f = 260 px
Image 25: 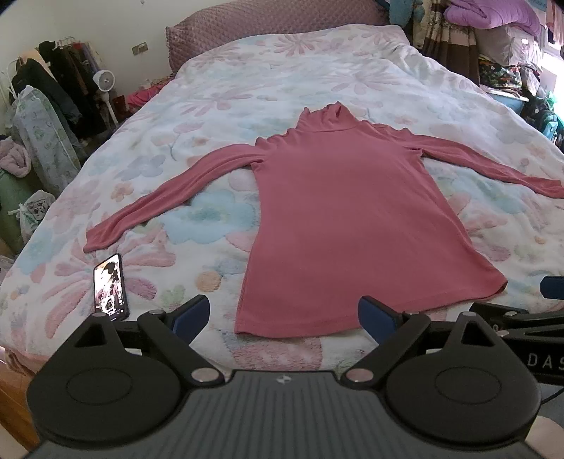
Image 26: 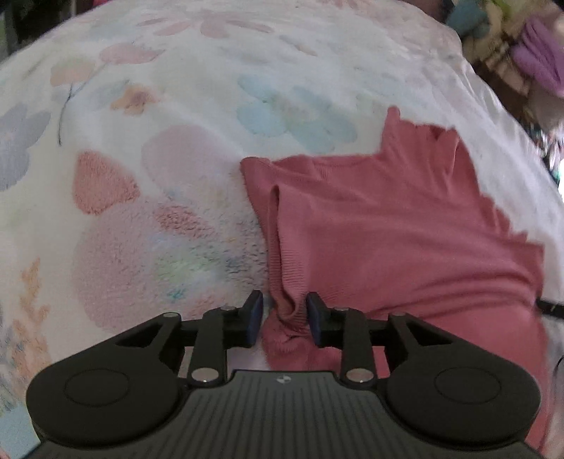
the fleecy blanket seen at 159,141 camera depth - 20.5 centimeters.
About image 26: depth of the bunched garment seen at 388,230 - 20.6 centimeters.
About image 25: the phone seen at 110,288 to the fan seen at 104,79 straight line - 242.7 centimeters.
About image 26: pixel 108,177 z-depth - 17.4 centimeters.
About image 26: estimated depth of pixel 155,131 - 21.2 centimeters.
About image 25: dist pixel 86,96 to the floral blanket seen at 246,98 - 189.6 centimeters.
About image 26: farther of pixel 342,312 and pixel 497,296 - Pixel 497,296.
